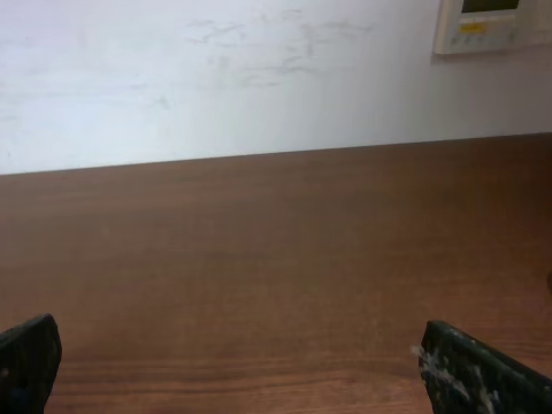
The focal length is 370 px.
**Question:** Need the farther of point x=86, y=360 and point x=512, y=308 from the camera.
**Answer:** point x=512, y=308

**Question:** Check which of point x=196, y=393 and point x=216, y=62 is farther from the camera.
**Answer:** point x=216, y=62

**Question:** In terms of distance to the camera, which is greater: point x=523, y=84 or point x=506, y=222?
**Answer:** point x=523, y=84

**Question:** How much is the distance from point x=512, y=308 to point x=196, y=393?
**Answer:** 10.5 inches

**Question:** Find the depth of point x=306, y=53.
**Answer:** 21.9 inches

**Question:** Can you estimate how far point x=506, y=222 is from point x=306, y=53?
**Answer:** 13.5 inches

